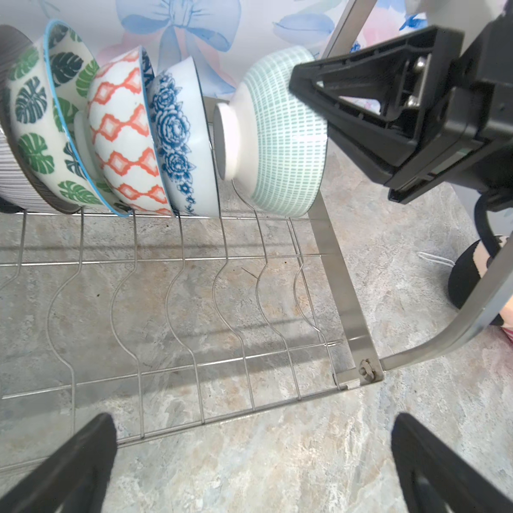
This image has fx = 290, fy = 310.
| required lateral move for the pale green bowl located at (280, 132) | right |
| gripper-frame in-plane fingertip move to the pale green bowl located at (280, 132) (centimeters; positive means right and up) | [2, 8] |
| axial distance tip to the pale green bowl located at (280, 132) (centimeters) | 13 |
